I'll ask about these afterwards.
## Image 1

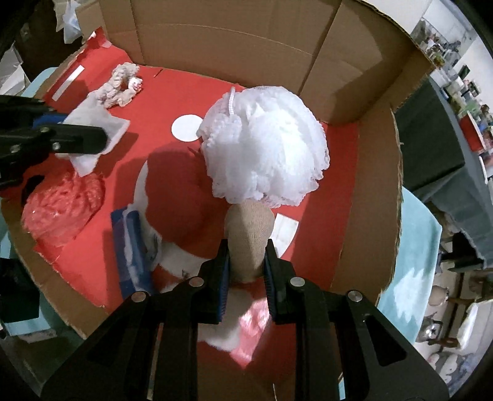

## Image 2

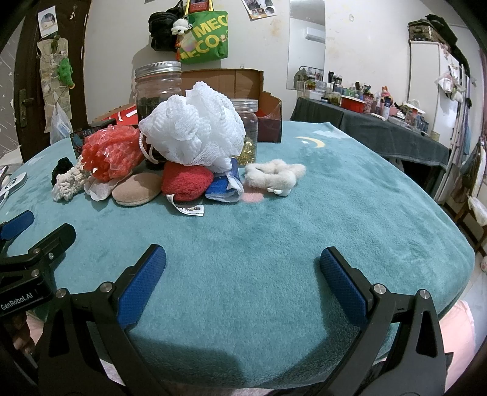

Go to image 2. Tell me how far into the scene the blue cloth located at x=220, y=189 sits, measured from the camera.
154 mm.

